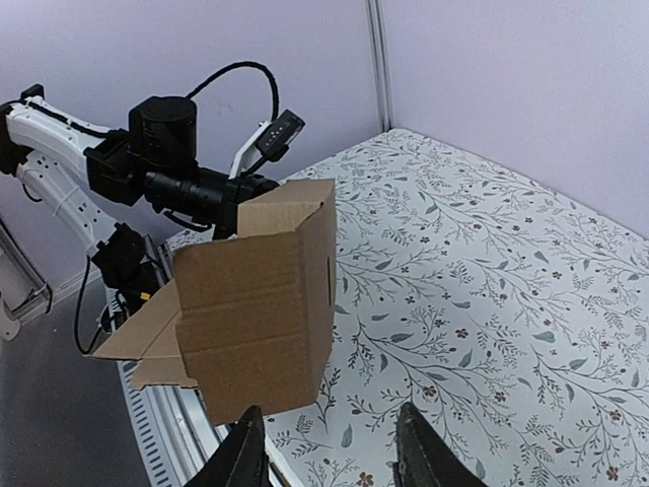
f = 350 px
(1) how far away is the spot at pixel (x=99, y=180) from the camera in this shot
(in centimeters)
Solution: 33.4 centimeters
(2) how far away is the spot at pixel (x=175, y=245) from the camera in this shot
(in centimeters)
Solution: 70.1 centimeters
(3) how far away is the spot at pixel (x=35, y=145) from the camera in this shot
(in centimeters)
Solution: 34.0 centimeters
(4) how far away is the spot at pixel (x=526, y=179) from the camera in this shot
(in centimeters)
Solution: 67.3 centimeters
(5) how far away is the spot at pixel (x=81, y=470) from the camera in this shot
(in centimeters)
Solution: 32.8 centimeters
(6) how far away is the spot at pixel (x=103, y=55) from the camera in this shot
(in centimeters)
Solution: 50.7 centimeters
